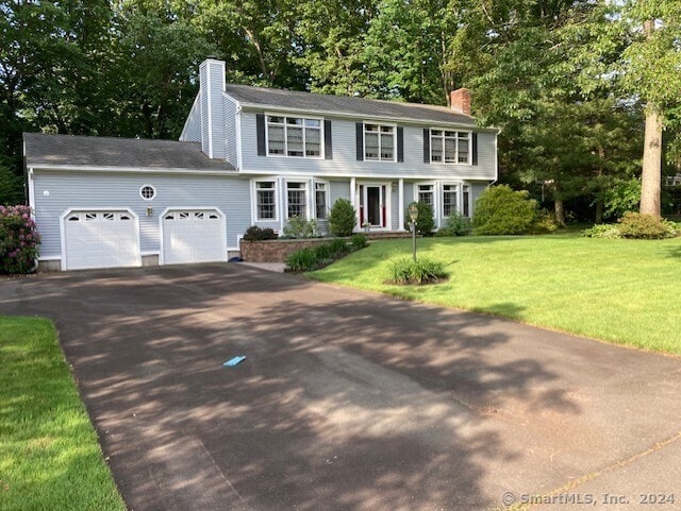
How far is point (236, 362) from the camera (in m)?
5.691
